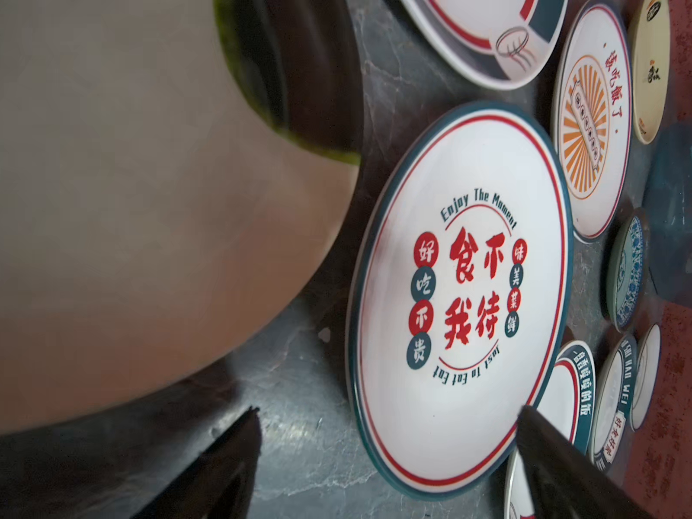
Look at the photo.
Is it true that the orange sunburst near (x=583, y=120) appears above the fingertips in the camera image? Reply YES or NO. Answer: YES
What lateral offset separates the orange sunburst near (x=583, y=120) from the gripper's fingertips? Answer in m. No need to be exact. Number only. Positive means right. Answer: +0.17
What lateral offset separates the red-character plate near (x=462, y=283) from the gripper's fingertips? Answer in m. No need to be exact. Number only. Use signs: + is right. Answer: +0.05
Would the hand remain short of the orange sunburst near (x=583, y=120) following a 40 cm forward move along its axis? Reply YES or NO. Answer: NO
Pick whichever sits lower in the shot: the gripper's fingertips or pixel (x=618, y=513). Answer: pixel (x=618, y=513)
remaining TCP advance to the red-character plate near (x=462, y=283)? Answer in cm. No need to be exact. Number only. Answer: 9
